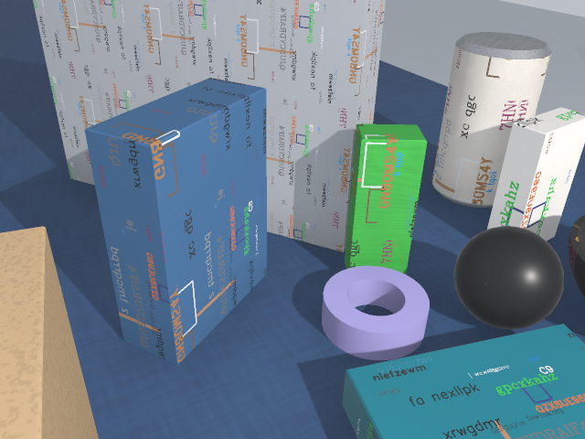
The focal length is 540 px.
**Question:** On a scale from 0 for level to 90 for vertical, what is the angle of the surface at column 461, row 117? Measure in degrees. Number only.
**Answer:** 90

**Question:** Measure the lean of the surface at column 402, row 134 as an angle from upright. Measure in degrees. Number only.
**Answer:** 90

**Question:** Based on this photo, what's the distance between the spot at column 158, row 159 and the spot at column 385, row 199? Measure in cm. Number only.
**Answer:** 14.0

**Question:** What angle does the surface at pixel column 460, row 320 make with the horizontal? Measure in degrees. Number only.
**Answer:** 0

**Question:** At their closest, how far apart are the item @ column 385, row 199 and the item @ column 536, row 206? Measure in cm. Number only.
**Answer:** 6.6

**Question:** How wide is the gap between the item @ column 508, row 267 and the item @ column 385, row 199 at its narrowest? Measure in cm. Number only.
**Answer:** 2.8

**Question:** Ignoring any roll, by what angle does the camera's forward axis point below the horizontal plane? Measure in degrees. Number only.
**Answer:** 31

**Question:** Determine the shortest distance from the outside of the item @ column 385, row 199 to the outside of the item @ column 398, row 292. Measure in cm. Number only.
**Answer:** 0.8

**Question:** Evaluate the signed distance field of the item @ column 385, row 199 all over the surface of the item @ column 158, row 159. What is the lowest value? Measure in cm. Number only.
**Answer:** 5.1

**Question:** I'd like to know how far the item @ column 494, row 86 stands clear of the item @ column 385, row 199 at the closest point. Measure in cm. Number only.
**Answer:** 9.9

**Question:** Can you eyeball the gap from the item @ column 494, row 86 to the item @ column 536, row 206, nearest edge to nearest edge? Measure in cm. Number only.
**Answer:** 2.7

